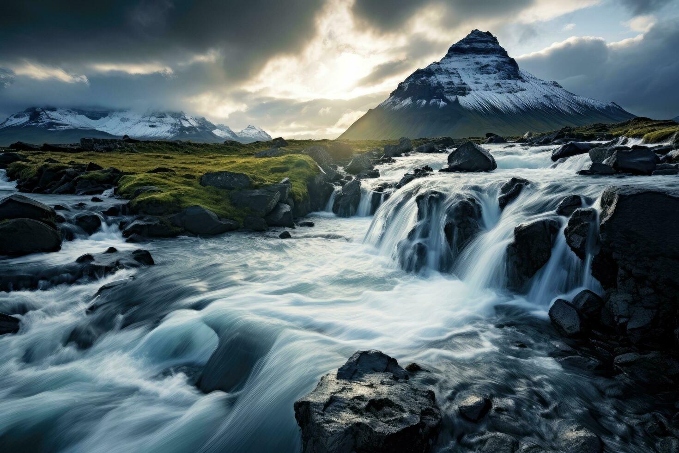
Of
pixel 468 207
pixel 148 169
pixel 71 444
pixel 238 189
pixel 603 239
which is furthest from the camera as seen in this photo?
pixel 148 169

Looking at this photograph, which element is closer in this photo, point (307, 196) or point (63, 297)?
point (63, 297)

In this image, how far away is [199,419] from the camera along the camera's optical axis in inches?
250

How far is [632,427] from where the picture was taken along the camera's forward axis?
5.39 m

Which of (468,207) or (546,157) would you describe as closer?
(468,207)

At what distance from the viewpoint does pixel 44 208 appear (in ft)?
52.8

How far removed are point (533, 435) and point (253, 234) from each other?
1786 cm

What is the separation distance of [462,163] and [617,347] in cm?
1836

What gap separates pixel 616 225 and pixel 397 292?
669cm

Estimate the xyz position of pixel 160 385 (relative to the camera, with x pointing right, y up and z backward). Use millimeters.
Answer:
(-4078, -3625, -7465)

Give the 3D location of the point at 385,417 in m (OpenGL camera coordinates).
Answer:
(0.64, -2.64, -4.55)

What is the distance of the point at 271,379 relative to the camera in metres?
7.14

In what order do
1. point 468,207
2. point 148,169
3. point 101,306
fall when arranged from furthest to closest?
1. point 148,169
2. point 468,207
3. point 101,306

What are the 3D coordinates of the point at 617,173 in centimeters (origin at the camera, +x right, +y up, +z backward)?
(1258, 241, -1481)

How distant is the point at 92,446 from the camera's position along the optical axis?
6008mm

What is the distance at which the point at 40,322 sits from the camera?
33.8 feet

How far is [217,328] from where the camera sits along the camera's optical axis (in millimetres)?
9328

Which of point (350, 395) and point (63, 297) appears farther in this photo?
point (63, 297)

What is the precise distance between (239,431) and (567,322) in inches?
316

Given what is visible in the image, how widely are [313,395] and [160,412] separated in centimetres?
386

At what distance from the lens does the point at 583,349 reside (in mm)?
7461

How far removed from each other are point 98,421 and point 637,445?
31.3 feet

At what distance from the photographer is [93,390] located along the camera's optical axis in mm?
7422
